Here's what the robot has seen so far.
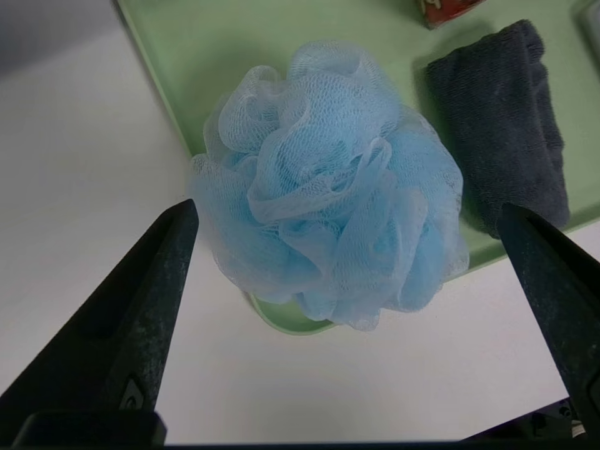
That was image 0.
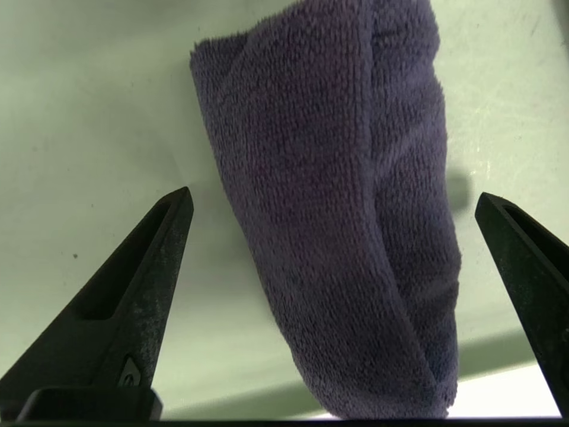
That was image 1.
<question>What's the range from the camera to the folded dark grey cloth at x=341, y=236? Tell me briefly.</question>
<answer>Somewhere near 3.3 in.</answer>
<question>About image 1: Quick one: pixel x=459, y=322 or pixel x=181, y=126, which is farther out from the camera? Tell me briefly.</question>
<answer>Pixel x=459, y=322, I'd say.</answer>
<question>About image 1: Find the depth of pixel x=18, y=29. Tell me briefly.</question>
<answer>4.6 in from the camera.</answer>
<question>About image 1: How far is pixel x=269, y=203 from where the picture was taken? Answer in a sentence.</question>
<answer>The depth is 3.6 in.</answer>
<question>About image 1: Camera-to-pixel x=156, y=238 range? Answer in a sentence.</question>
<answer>The depth is 3.8 in.</answer>
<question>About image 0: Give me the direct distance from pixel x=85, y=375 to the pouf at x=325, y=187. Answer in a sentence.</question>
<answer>I get 3.8 in.</answer>
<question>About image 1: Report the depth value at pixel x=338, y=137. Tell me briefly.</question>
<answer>3.1 in from the camera.</answer>
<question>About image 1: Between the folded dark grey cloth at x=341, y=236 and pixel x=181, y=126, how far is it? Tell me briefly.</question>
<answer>About 2.7 in apart.</answer>
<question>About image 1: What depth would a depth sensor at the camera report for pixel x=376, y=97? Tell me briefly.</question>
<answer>Roughly 3.1 in from the viewpoint.</answer>
